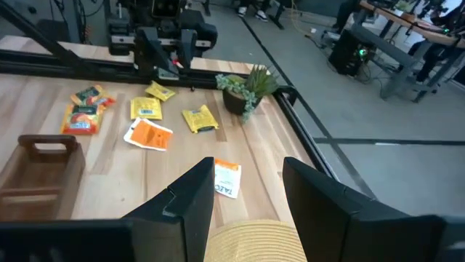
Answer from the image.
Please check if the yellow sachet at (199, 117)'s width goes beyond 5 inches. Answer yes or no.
no

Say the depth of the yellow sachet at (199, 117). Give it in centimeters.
54.1 centimeters

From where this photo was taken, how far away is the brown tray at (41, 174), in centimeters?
35.8 centimeters

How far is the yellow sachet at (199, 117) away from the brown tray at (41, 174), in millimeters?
300 millimeters

